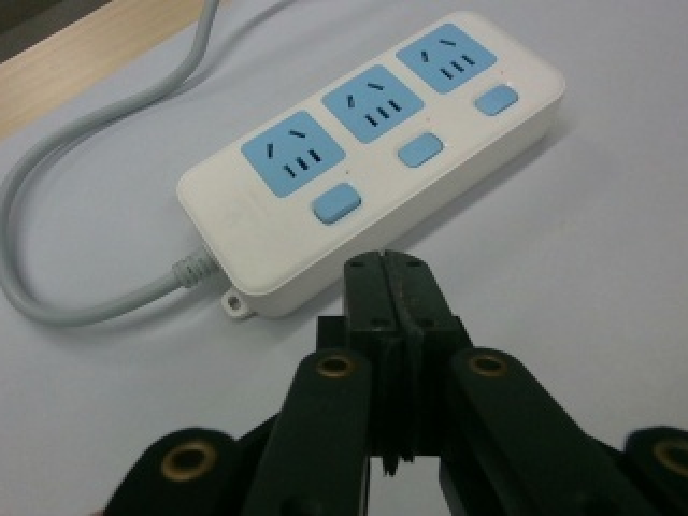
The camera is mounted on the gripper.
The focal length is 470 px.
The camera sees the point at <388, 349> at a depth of 3.2 in.
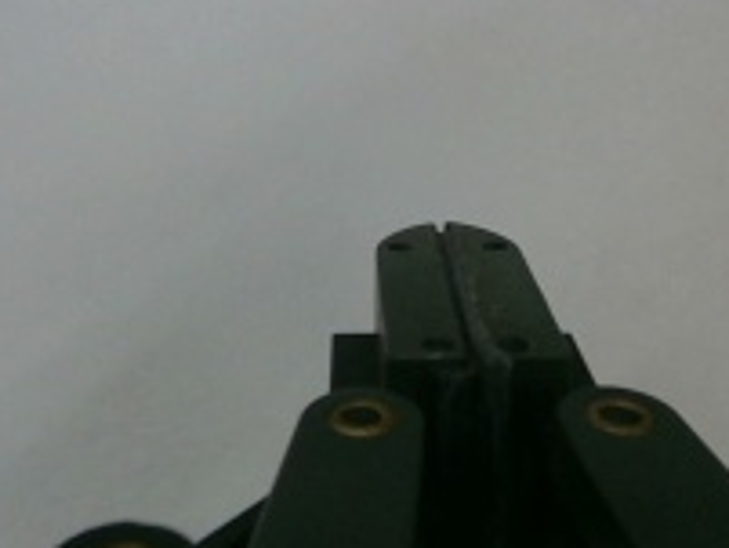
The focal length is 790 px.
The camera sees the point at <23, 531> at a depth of 6.8 in.
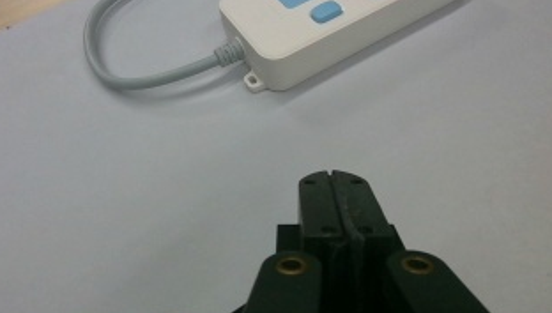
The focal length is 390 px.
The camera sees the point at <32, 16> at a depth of 12.4 in.
